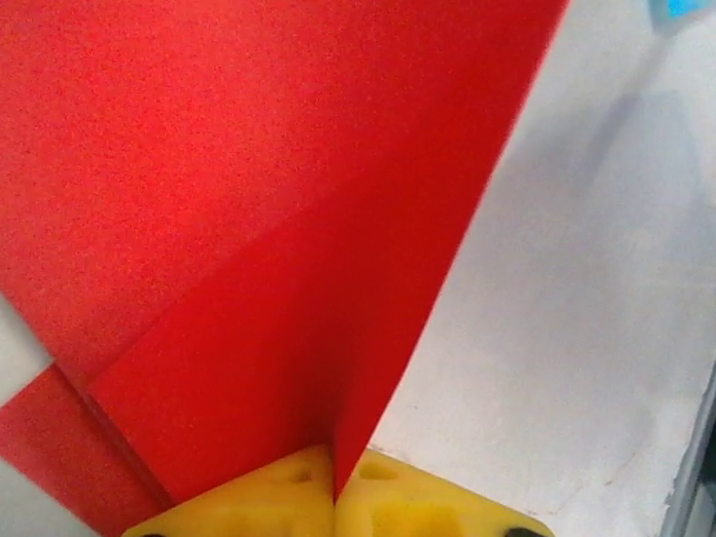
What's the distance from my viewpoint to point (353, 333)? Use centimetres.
9.6 centimeters
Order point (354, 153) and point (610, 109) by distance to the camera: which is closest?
point (354, 153)
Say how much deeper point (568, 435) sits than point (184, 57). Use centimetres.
7.3 centimeters
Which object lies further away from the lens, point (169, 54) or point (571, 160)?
point (571, 160)
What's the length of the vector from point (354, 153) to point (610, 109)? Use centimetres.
10.7 centimeters
